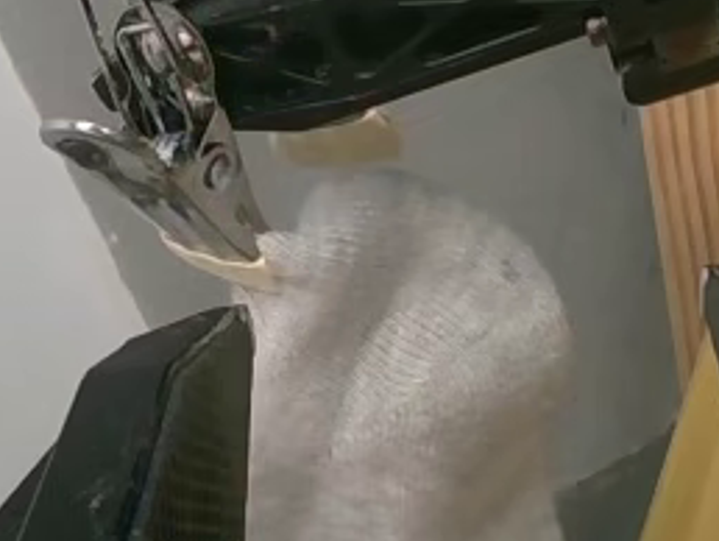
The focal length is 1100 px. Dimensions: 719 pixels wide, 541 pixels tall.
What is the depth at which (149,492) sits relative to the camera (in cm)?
7.2

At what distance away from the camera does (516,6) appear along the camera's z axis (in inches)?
5.02

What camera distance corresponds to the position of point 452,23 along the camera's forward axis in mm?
128

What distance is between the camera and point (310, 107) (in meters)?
0.134

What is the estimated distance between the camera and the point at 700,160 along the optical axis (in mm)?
495

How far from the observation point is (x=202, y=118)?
127 mm

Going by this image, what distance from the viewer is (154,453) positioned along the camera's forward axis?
7.5cm
